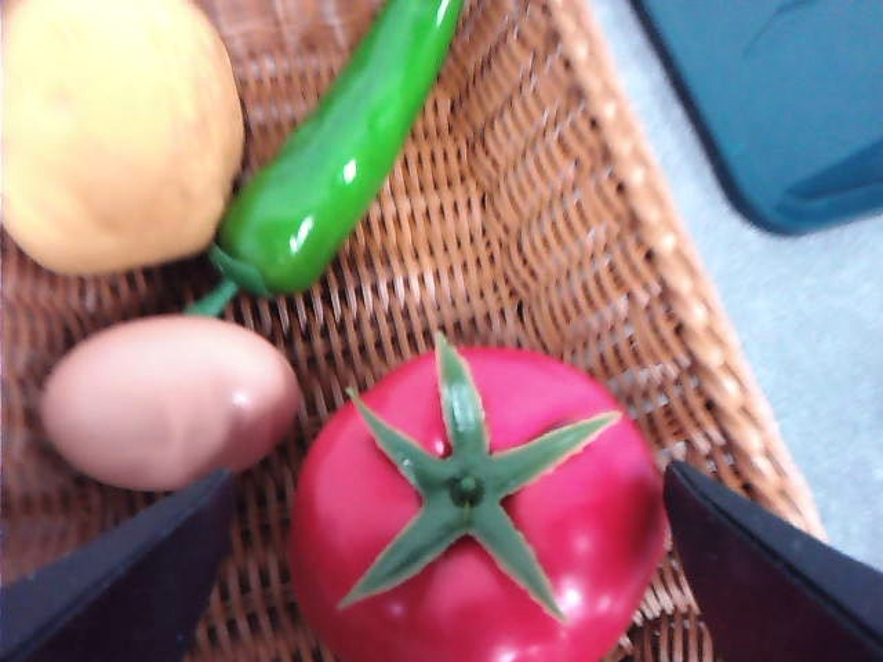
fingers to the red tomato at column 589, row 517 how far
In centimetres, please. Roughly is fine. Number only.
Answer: 3
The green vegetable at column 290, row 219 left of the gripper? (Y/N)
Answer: Y
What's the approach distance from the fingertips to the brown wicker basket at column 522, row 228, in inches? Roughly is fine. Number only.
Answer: 4
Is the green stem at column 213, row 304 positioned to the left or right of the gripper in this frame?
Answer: left
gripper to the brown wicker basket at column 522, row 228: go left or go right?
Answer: right
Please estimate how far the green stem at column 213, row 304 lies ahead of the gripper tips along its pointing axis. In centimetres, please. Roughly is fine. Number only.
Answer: 7
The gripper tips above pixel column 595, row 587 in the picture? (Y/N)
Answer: Y
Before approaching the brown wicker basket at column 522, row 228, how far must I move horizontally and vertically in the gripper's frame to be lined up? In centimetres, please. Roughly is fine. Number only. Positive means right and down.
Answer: (2, -3)
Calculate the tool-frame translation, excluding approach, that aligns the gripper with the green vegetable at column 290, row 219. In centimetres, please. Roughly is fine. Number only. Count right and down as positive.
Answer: (-5, -4)
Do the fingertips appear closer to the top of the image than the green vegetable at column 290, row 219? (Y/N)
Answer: N
